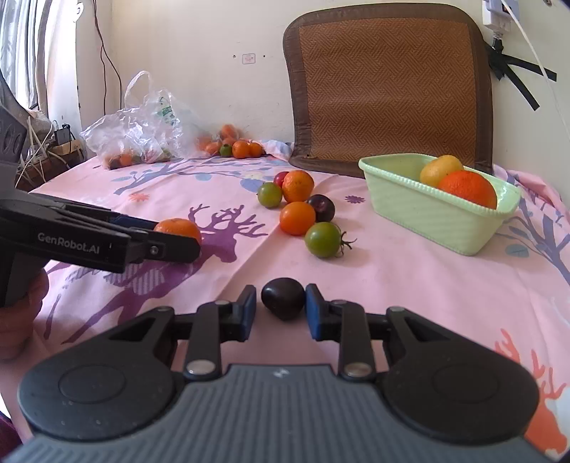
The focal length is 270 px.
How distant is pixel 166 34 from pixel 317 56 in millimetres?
452

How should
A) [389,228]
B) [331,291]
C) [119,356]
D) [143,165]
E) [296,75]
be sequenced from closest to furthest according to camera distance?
[119,356]
[331,291]
[389,228]
[296,75]
[143,165]

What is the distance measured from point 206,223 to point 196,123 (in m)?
0.386

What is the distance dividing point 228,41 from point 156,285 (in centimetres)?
56.3

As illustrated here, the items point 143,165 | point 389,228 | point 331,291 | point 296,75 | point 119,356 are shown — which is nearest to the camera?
point 119,356

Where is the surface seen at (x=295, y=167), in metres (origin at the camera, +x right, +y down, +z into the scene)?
(0.028, -0.107, 0.452)

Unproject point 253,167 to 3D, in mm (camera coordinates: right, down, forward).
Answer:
(-45, -108, 451)

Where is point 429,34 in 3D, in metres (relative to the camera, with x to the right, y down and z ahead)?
(0.255, -0.333, 0.306)

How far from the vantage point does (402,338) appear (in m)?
0.068

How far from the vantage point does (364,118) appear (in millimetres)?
440

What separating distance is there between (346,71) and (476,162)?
28.8 cm

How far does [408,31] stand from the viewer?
32.1cm

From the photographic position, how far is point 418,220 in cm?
22.7

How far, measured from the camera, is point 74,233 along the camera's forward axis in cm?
9.9

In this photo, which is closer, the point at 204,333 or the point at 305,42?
the point at 204,333

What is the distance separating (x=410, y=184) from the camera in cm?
21.1

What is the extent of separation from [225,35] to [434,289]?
24.84 inches

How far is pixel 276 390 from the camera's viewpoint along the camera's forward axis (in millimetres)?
50

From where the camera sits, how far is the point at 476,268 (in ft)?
0.599

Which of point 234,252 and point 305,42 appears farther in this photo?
point 305,42

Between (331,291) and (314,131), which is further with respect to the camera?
(314,131)

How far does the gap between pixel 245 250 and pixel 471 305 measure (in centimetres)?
18.4

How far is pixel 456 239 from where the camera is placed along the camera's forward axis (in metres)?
0.198
